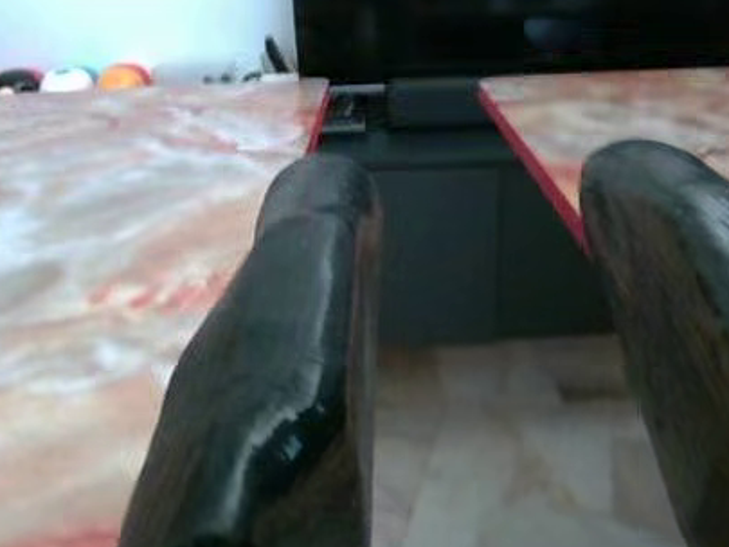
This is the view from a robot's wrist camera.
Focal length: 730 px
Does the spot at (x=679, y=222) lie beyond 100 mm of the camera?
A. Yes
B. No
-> B. No
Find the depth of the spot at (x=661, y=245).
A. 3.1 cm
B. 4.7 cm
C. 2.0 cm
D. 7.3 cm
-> D. 7.3 cm
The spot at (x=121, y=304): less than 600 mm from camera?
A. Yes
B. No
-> A. Yes
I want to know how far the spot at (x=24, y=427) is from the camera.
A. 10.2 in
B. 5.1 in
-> A. 10.2 in
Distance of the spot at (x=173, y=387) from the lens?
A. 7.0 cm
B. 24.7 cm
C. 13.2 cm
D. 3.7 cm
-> A. 7.0 cm
